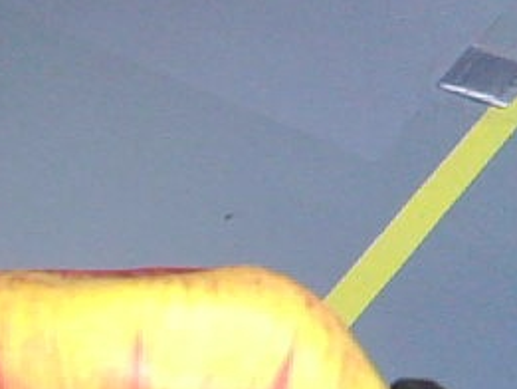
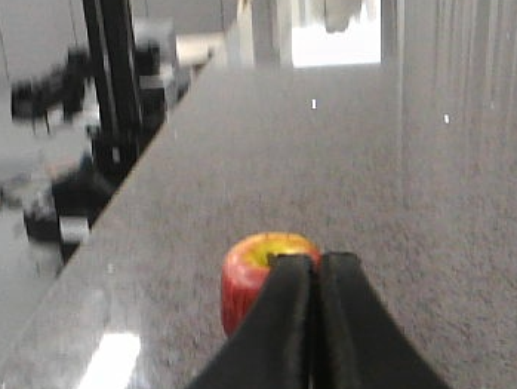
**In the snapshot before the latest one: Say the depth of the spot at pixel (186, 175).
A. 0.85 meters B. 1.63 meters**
B

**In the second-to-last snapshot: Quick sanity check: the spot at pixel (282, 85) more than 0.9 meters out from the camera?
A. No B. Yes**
B

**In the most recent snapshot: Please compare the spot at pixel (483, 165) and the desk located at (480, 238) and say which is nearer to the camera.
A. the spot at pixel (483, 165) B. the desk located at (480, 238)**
B

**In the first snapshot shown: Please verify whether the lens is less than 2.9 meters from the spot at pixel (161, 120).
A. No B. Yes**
B

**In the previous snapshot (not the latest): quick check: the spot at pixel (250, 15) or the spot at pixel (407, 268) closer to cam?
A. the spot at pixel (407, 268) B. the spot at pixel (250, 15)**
A

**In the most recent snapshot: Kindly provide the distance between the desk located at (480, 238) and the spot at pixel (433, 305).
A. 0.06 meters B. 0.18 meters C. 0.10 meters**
C

